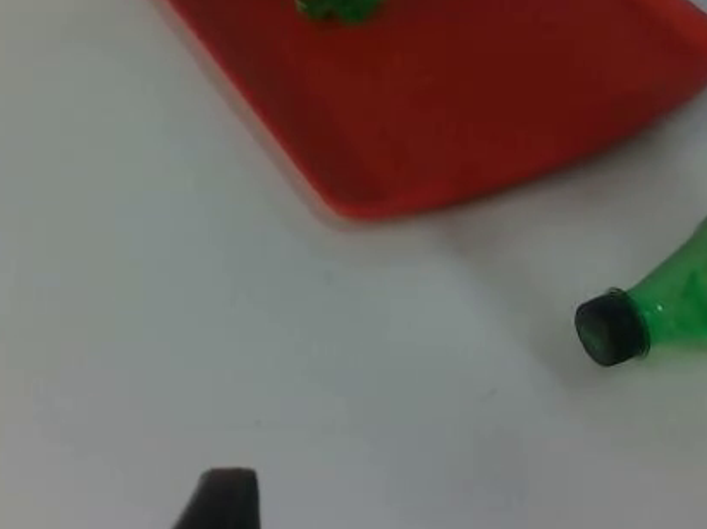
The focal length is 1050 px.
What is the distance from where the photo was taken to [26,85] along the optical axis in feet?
1.968

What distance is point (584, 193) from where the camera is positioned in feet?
1.796

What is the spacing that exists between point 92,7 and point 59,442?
0.307 meters

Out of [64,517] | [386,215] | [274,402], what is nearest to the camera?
[64,517]

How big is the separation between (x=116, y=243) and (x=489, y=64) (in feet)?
0.777

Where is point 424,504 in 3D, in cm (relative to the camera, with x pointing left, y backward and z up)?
(-2.9, -43.6, -9.8)

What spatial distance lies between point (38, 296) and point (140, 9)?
22.5 cm

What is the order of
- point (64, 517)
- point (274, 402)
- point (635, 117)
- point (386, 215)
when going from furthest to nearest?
1. point (635, 117)
2. point (386, 215)
3. point (274, 402)
4. point (64, 517)

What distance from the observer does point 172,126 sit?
0.578m

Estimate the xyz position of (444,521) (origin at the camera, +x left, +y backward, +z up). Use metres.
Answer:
(-0.036, -0.431, -0.104)

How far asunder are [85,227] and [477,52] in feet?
0.809

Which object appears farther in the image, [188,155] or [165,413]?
[188,155]

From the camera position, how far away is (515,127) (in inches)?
22.59

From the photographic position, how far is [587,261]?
0.519 m

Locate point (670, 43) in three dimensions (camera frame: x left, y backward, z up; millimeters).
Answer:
(-180, -617, 126)

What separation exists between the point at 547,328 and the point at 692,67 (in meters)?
0.199

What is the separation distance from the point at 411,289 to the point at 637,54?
0.702 ft

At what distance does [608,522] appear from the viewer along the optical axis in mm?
433

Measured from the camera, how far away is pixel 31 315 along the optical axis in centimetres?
49.5

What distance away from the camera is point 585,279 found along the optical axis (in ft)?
1.679

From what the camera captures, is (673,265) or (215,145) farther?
(215,145)

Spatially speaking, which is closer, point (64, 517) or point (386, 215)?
point (64, 517)

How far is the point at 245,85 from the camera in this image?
0.582 metres
